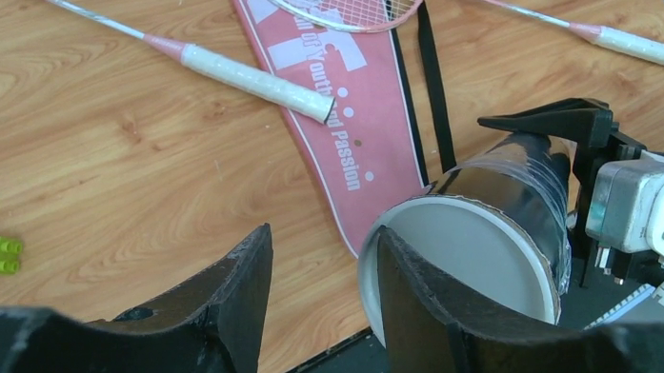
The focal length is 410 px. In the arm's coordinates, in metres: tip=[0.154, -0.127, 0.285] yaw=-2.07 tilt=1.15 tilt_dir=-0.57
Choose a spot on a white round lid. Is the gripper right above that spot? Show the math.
White round lid: at (472, 242)
Where the gripper would land: (275, 271)
Gap right in the image ≈ 0.051 m
Gap up in the image ≈ -0.003 m
Image right, in the arm's axes = (cos(yaw), sin(yaw)) = (cos(-2.07), sin(-2.07)) = (-0.479, -0.878)
Image up, in the arm's axes = (-sin(yaw), cos(yaw)) = (0.878, -0.479)
Move = gap right × image right + gap up × image up = 0.051 × (-0.479, -0.878) + (-0.003) × (0.878, -0.479) = (-0.027, -0.043) m
Target = tip + move = (0.154, -0.127) + (-0.027, -0.043) = (0.127, -0.170) m
Length of the move = √((-0.027)² + (-0.043)²) = 0.051 m
Lined up (within 0.02 m)? 0.051 ≥ 0.02, so no
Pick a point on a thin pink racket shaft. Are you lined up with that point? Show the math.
Thin pink racket shaft: at (255, 82)
Where the gripper would land: (275, 271)
Gap right in the image ≈ -0.032 m
Gap up in the image ≈ 0.188 m
Image right, in the arm's axes = (cos(yaw), sin(yaw)) = (cos(-2.07), sin(-2.07)) = (-0.479, -0.878)
Image up, in the arm's axes = (-sin(yaw), cos(yaw)) = (0.878, -0.479)
Move = gap right × image right + gap up × image up = -0.032 × (-0.479, -0.878) + 0.188 × (0.878, -0.479) = (0.180, -0.062) m
Target = tip + move = (0.154, -0.127) + (0.180, -0.062) = (0.334, -0.189) m
Length of the move = √(0.180² + (-0.062)²) = 0.190 m
Lined up (within 0.02 m)? 0.190 ≥ 0.02, so no
